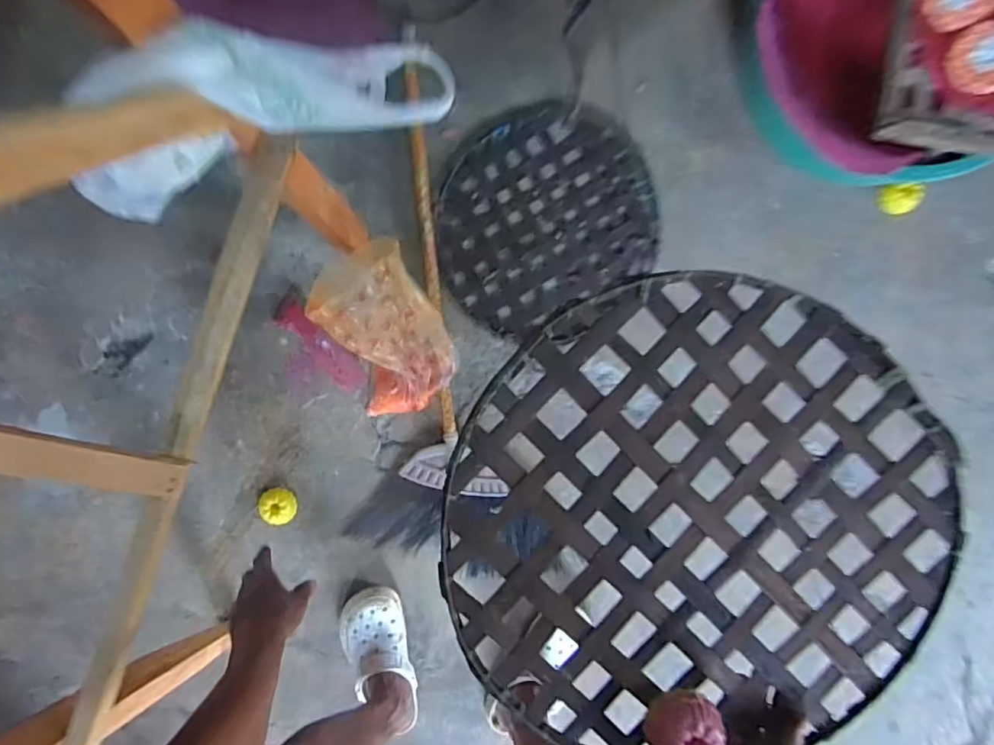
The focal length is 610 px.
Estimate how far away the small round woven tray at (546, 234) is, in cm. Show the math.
Edges: (529, 102), (528, 336)
Actual size ≈ 38.1 cm
Size in the image = sqrt((529 - 528)^2 + (336 - 102)^2) = 234 px
Depth = focal length * actual size / size in the image = 610 * 38.1 / 234 = 99.3 cm
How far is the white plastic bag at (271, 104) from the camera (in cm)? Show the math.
Edges: (73, 185), (438, 54)
Actual size ≈ 29.0 cm
Size in the image = sqrt((438 - 73)^2 + (185 - 54)^2) = 388 px
Depth = focal length * actual size / size in the image = 610 * 29.0 / 388 = 45.6 cm
